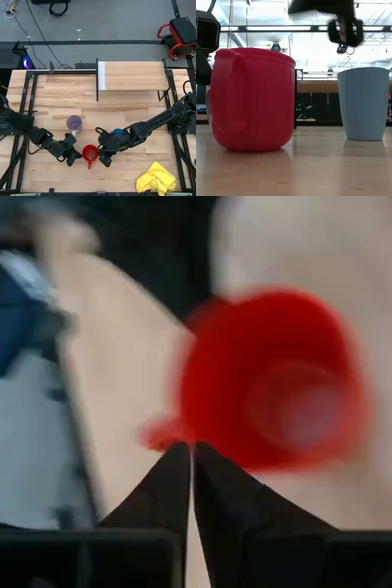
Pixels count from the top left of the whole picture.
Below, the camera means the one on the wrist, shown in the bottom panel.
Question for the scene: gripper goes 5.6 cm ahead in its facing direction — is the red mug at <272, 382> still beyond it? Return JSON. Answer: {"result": true}
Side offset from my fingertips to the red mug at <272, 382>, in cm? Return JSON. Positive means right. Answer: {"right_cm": 6.1}
